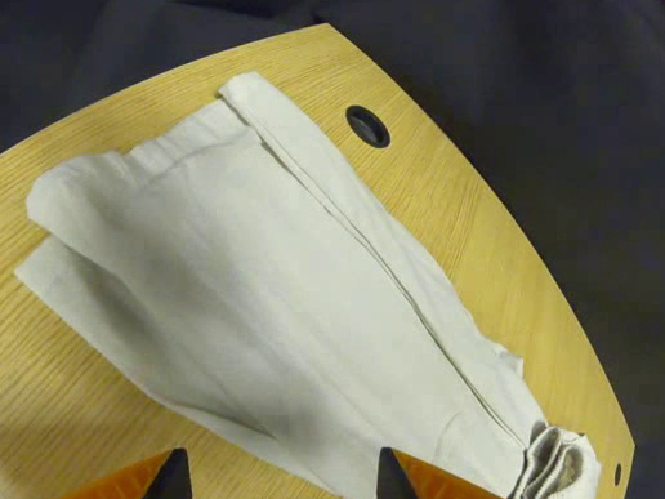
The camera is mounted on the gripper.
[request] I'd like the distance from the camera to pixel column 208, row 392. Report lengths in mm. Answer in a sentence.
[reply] Pixel column 208, row 392 lies at roughly 184 millimetres from the camera.
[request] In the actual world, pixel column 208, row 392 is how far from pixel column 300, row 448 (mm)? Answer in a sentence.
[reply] The segment joining pixel column 208, row 392 and pixel column 300, row 448 has a length of 64 millimetres.
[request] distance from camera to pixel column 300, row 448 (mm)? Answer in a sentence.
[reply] Measured from the camera, pixel column 300, row 448 is 200 millimetres away.
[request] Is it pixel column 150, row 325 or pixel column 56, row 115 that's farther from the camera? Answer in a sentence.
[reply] Given pixel column 150, row 325 and pixel column 56, row 115, the farther one from the lens is pixel column 56, row 115.
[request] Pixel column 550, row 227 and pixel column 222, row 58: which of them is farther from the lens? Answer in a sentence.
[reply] Out of pixel column 550, row 227 and pixel column 222, row 58, the one further from the camera is pixel column 550, row 227.
